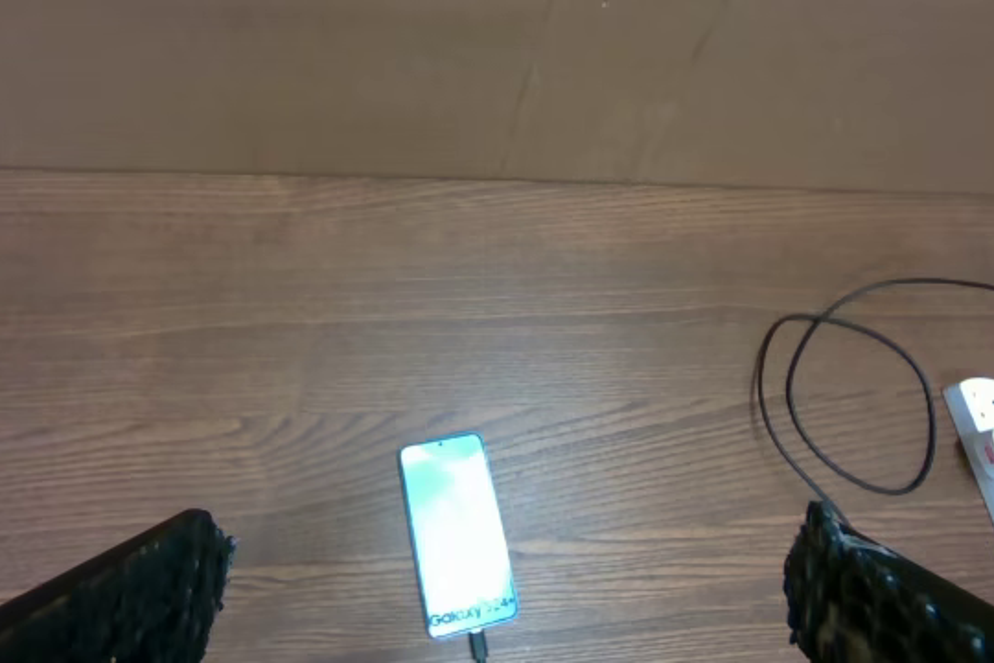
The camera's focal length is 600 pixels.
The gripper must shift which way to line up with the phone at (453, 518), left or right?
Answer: Left.
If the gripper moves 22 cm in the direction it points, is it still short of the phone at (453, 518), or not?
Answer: Yes.
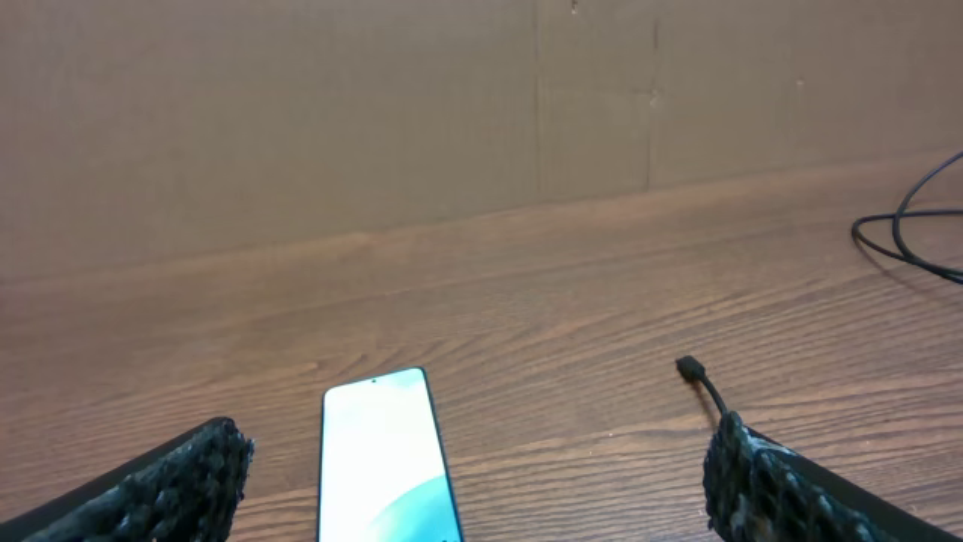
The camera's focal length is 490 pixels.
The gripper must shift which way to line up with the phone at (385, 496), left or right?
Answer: Left.
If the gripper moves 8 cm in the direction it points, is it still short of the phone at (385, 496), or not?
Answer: Yes.
